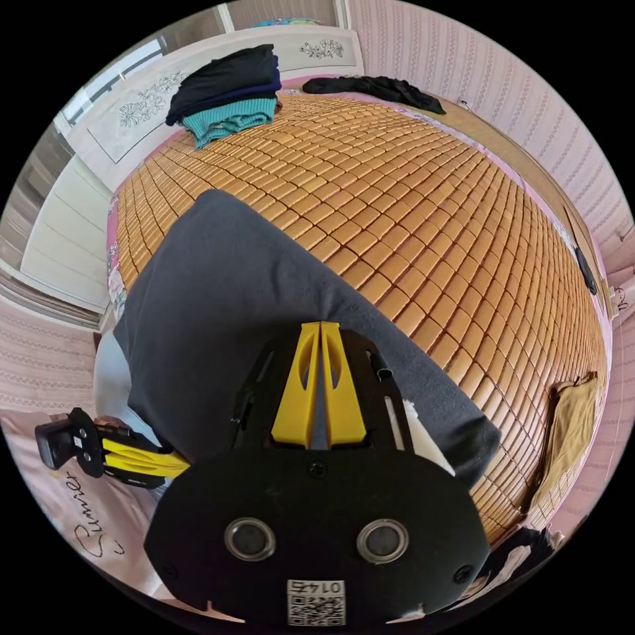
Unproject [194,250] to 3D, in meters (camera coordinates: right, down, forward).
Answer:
(-0.146, -0.087, 0.179)

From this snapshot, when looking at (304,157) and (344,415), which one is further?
(304,157)

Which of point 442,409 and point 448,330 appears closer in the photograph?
point 442,409

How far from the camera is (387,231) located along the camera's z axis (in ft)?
0.618

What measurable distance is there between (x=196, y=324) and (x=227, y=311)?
0.038 metres

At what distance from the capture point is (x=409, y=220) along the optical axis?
0.621 ft

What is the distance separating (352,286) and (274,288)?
72 mm

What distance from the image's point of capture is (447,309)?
160 millimetres

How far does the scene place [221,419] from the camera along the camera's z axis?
14.5 centimetres

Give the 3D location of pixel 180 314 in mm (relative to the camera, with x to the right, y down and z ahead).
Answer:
(-150, -11, 169)

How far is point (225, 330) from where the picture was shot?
0.163 metres

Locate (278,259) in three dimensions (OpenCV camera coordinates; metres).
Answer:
(-0.041, -0.065, 0.175)

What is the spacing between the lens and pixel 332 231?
19.2 centimetres

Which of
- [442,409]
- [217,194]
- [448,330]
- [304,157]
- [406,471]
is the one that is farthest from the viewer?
[304,157]

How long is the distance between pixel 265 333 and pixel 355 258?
116 millimetres

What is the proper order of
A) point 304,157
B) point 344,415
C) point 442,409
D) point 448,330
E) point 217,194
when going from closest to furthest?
point 344,415
point 442,409
point 448,330
point 217,194
point 304,157

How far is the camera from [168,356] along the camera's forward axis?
0.520 feet

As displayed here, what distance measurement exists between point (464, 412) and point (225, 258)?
0.281 meters

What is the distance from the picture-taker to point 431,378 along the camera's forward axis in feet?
0.432

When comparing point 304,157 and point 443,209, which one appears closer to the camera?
point 443,209

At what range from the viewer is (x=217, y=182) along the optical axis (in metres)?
0.228

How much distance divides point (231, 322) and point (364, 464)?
0.527ft

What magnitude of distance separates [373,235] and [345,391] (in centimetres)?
17.8
